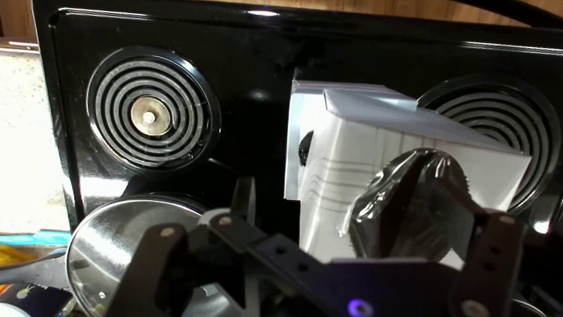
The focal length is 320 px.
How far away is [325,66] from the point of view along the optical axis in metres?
0.42

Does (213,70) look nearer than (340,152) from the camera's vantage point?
No

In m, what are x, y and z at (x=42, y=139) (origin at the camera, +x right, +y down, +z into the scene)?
(-0.389, -0.032, 0.521)

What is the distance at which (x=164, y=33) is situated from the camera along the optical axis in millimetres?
410

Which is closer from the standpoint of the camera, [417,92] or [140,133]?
[417,92]

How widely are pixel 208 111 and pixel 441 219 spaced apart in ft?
1.17

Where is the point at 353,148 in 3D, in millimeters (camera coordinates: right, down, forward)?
(41, -6, 188)

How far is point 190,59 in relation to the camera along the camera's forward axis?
0.42 meters

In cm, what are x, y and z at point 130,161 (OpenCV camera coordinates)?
(-22.4, 0.4, 47.3)

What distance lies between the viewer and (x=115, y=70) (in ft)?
1.38

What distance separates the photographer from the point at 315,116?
0.991 ft

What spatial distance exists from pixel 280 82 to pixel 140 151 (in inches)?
8.78

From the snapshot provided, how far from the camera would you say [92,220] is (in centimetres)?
42.9

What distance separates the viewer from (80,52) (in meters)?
0.42

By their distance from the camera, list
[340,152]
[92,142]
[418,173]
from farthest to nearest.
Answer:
[92,142]
[340,152]
[418,173]

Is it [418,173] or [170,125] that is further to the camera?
[170,125]

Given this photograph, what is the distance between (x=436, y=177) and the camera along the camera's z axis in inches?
6.12

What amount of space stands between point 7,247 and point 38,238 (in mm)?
62

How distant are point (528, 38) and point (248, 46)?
1.122ft

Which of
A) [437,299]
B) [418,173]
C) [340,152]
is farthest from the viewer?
[340,152]

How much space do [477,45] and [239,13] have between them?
0.29 m

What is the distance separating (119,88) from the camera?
0.43m

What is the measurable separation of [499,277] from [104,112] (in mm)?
483
